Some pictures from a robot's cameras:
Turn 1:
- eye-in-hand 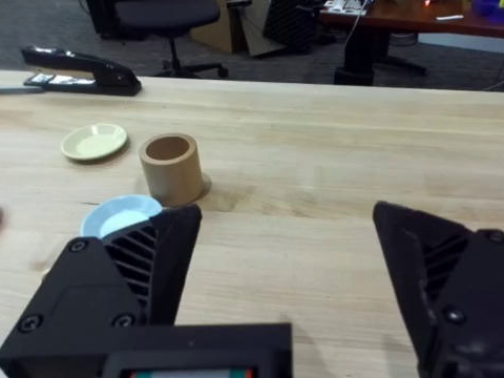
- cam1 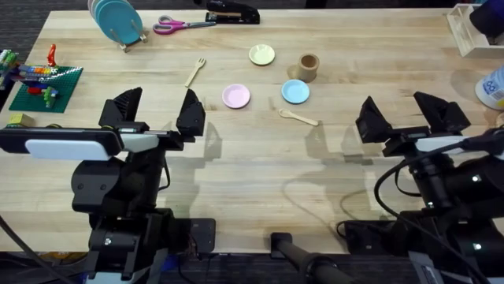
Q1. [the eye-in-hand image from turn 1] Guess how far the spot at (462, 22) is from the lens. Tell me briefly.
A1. Depth: 1157mm.

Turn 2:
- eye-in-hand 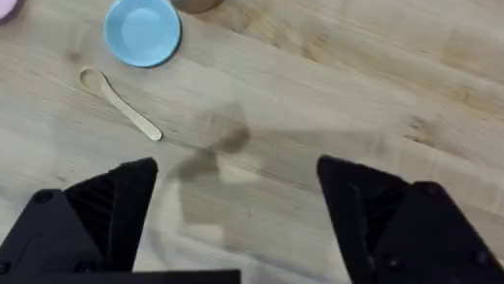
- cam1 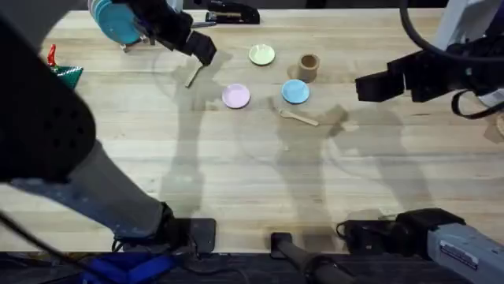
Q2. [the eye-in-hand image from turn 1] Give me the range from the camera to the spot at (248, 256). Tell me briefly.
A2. Maybe 367mm.

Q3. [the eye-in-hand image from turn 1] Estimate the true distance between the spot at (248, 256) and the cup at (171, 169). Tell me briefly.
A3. About 116mm apart.

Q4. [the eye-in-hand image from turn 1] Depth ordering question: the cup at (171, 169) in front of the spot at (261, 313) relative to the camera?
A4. no

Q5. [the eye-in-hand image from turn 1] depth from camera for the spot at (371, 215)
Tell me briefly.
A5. Maybe 399mm.

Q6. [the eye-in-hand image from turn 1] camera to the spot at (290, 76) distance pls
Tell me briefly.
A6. It's about 2706mm away.

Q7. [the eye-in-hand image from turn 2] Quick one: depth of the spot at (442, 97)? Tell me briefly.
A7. The spot at (442, 97) sits about 407mm away.

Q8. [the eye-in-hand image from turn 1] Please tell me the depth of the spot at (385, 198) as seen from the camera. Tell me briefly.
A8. It's 419mm away.

